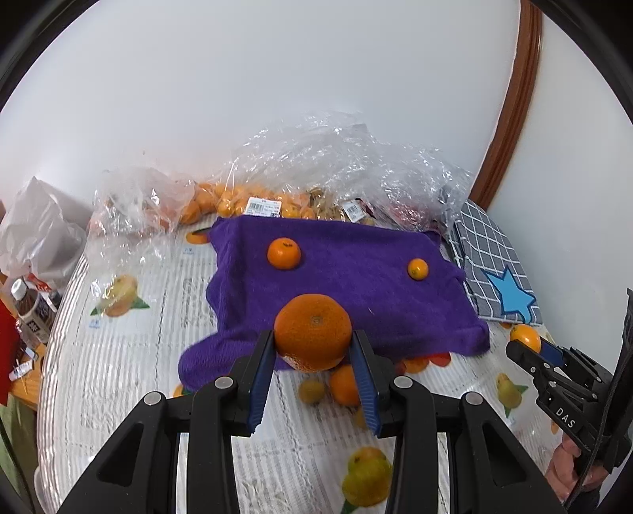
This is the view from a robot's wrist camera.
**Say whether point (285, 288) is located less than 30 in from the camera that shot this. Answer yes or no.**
yes

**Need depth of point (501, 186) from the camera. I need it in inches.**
21.1 in

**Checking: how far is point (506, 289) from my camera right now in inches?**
14.7 in

